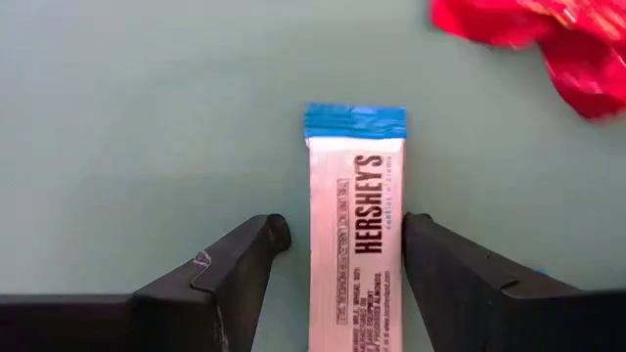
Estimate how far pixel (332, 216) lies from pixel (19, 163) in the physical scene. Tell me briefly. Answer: Around 10.6 cm.
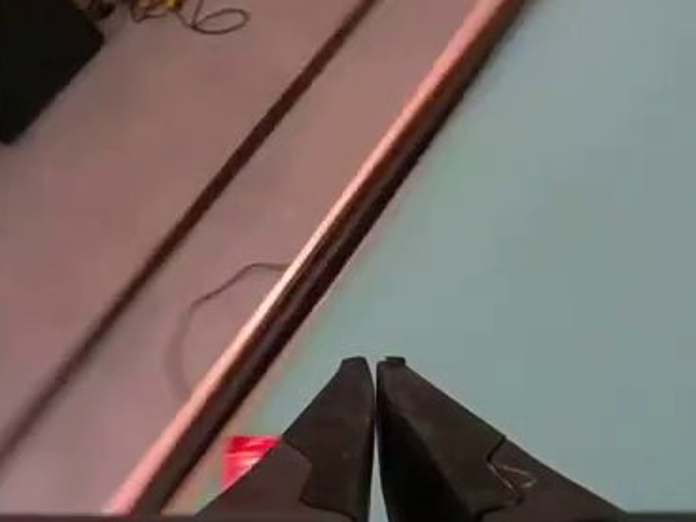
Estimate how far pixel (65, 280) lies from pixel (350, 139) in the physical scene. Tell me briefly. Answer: Around 107.2 cm.
